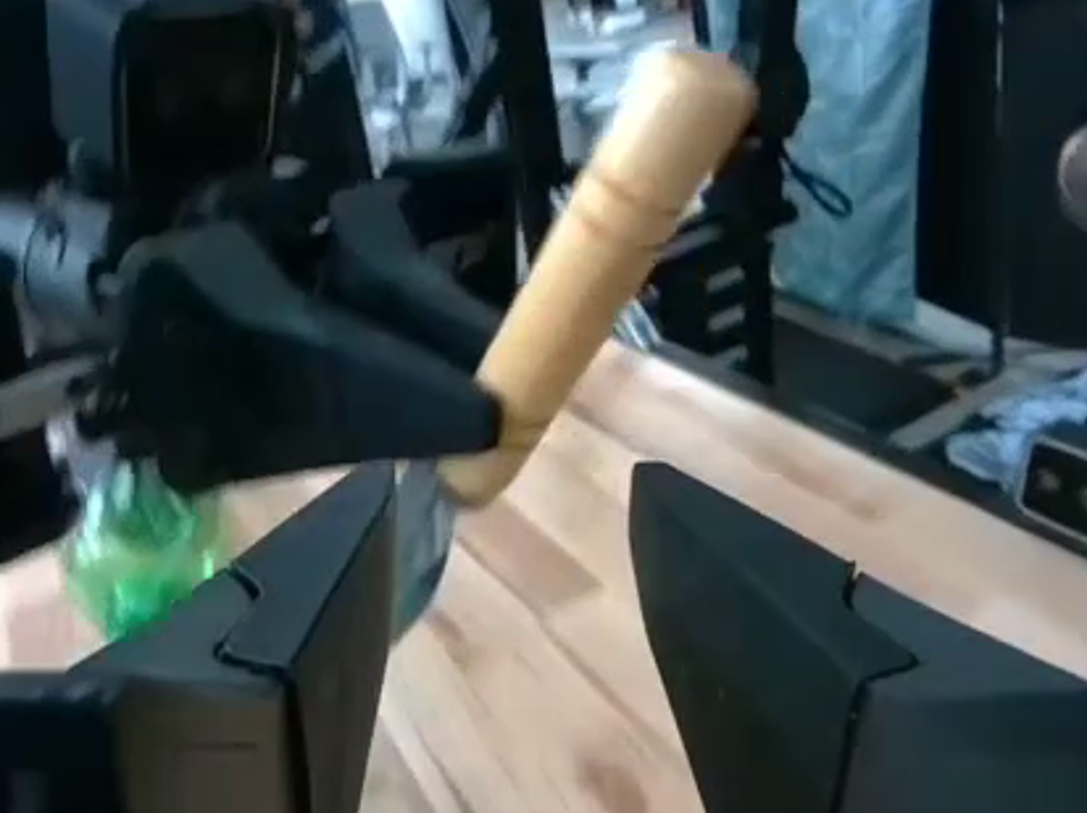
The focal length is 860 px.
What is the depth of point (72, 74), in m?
0.20
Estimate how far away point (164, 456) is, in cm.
19.0
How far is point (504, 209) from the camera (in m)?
0.27
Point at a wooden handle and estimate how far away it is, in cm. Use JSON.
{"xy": [688, 103], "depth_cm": 12.4}
